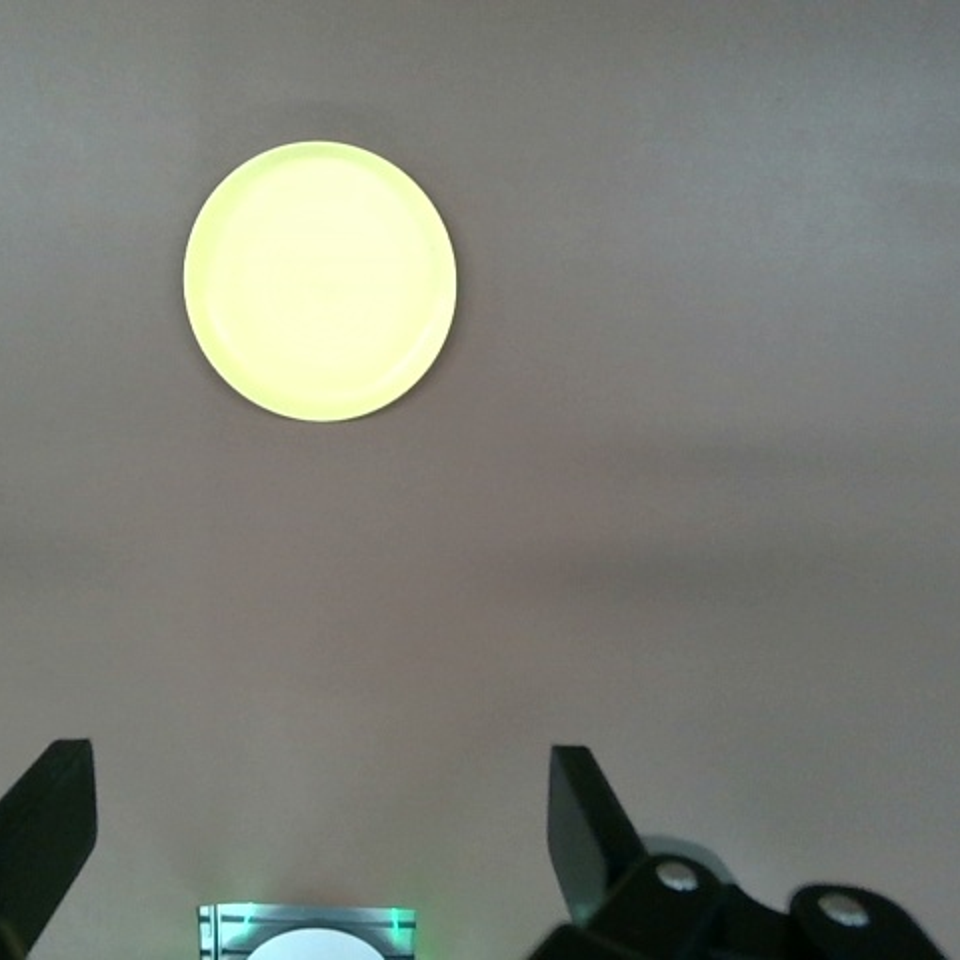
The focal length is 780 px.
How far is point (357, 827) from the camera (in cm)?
66.6
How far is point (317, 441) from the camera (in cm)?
57.5
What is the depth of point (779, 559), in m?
0.601
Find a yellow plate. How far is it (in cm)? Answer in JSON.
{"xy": [319, 281], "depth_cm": 54.0}
